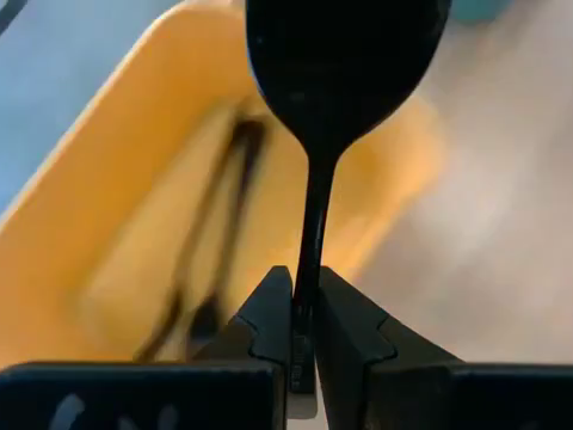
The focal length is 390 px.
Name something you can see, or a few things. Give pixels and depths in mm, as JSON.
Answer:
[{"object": "yellow bin", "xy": [65, 252], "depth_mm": 205}, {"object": "black spoon", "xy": [344, 49], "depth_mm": 73}]

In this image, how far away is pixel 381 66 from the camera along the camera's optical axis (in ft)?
0.24

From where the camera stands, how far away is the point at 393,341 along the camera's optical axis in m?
0.07

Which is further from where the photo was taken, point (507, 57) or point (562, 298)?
point (507, 57)

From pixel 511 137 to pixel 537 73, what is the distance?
0.04m

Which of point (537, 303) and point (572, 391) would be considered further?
point (537, 303)

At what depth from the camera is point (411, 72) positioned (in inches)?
2.93

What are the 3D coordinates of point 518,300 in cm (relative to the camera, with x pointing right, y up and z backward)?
(12.5, -4.6, -21.2)

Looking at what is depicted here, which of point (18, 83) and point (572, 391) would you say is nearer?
point (572, 391)

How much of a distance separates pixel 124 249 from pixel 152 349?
6.3 centimetres

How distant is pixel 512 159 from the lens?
8.95 inches

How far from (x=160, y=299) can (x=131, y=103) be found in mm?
112

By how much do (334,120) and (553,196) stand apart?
0.655 feet

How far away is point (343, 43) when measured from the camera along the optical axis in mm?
72

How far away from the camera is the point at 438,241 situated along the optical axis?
0.729ft

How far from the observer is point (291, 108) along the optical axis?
0.08 m

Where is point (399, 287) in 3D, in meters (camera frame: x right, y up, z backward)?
(0.063, -0.040, -0.219)

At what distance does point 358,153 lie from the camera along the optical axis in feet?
0.74
